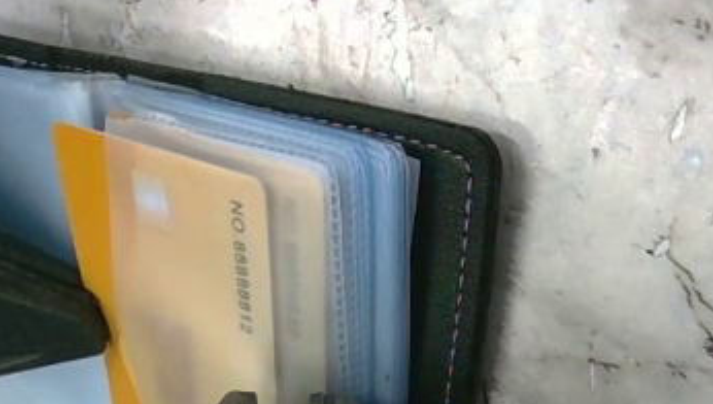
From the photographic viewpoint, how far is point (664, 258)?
0.381 ft

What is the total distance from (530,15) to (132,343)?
102 millimetres

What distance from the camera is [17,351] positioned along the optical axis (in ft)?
0.591

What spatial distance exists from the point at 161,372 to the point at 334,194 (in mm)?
63

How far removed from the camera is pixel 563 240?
0.126 metres

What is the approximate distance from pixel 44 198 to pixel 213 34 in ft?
0.172

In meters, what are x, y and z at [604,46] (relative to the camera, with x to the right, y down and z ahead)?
(0.032, -0.020, 0.117)

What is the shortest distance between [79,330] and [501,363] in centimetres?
8.9

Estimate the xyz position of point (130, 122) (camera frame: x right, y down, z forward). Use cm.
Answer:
(-4.1, -1.4, 16.2)

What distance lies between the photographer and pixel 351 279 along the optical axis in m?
0.139

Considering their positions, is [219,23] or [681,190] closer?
[681,190]

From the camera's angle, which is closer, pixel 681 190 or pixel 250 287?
pixel 681 190

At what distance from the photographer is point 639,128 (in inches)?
4.56

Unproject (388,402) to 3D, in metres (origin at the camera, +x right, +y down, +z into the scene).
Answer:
(0.005, 0.032, 0.140)

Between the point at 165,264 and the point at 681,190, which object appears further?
the point at 165,264

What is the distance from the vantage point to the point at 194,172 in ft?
0.500

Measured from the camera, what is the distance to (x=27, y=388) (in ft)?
0.711

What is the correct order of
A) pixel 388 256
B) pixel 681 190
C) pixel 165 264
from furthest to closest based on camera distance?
pixel 165 264, pixel 388 256, pixel 681 190

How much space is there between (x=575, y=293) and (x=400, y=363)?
0.030m

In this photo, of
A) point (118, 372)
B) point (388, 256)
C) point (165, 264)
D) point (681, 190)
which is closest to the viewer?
point (681, 190)

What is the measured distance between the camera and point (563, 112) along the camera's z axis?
0.403 feet

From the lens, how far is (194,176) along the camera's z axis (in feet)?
0.501

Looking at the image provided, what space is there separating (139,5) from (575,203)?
10.2 cm
